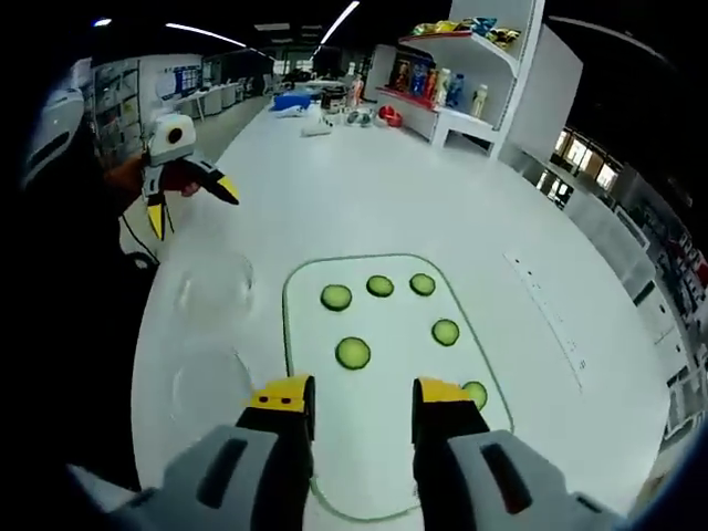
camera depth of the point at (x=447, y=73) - 65.2cm.
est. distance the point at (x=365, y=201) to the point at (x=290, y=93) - 110.4cm.
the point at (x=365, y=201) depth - 40.9cm.
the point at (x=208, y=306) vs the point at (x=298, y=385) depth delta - 12.6cm.
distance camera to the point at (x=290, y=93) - 98.1cm.
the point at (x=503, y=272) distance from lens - 33.9cm.
